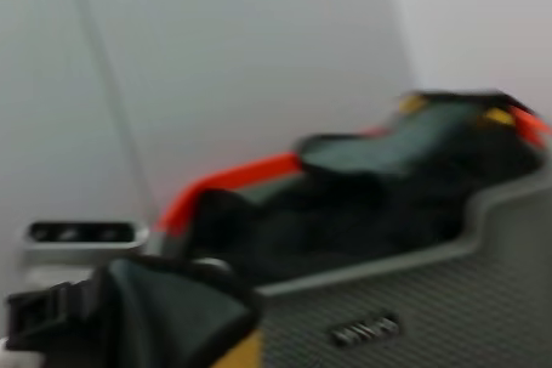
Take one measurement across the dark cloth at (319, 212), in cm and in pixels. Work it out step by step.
Real span ~ 33.2 cm
Edges: (207, 257), (516, 134)
Span in pixels = sqrt((516 - 207)**2 + (257 - 134)**2) = 333 px
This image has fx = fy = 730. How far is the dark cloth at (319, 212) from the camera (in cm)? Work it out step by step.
Depth = focal length * real span / span in pixels = 730 * 33.2 / 333 = 72.8 cm
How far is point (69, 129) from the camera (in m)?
0.854
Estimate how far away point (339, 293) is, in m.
0.626
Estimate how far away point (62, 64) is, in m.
0.847
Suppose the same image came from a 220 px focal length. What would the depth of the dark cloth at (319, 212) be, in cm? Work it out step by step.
Depth = focal length * real span / span in pixels = 220 * 33.2 / 333 = 21.9 cm
